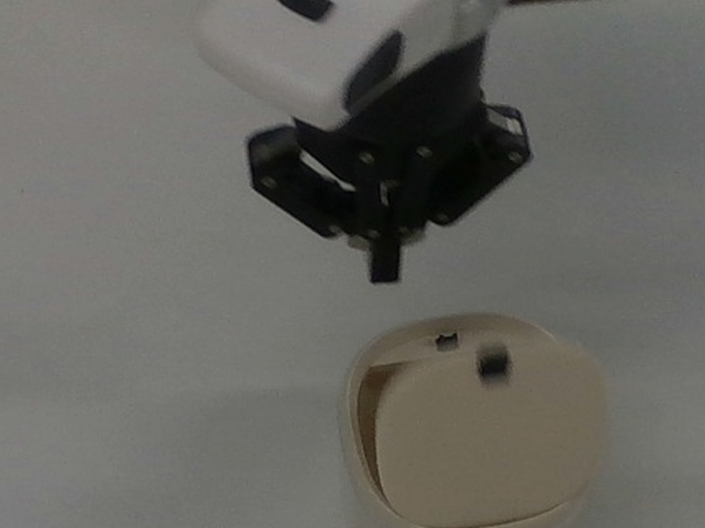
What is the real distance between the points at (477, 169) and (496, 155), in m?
0.012
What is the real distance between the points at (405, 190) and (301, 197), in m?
0.047
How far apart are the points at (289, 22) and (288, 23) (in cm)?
0.1
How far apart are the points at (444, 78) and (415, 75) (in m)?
0.015
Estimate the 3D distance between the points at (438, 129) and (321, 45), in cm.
9.9
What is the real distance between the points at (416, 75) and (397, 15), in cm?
5.5
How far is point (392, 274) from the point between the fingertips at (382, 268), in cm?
1.4
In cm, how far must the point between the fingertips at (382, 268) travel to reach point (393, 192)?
4.7
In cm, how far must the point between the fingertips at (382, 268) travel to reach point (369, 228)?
4.9
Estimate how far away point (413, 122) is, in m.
0.591
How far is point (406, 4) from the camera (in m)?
0.515
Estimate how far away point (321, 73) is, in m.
0.510
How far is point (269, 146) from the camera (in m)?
0.641
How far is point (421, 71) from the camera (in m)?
0.568
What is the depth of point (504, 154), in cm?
65.1
